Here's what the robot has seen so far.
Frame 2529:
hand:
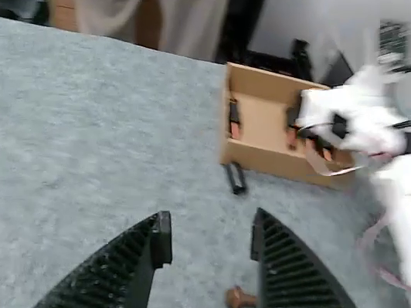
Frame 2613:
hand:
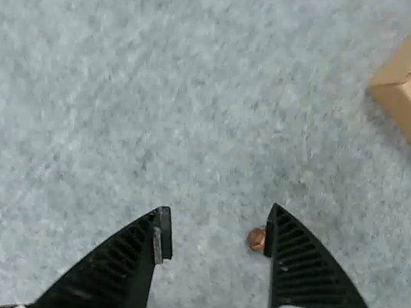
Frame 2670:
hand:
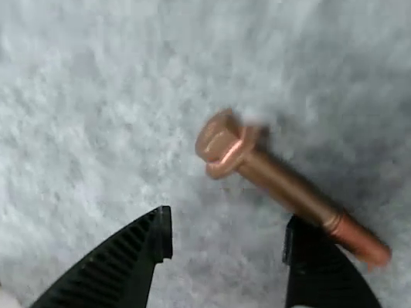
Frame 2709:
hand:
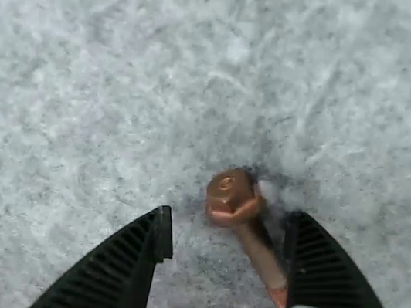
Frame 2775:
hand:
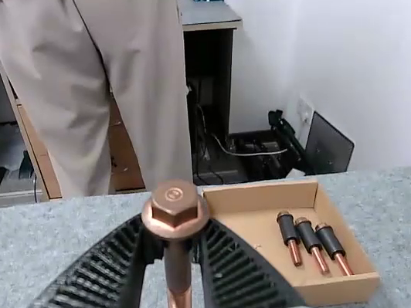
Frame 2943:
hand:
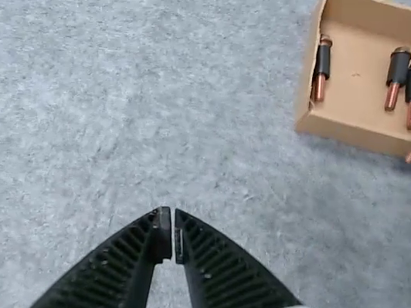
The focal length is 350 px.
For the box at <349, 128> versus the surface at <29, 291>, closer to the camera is the surface at <29, 291>.
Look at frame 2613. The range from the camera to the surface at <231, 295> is 30.3 centimeters.
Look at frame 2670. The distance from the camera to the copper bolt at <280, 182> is 10.8 centimeters.
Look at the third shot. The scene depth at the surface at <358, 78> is 9.2 centimeters.
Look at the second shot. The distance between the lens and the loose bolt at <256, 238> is 29.3 centimeters.
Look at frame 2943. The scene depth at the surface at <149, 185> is 31.9 centimeters.
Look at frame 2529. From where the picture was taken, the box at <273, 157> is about 39.5 centimeters away.
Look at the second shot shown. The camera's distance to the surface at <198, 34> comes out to 26.8 centimeters.
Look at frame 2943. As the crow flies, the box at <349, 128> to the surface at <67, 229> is 27.1 centimeters.
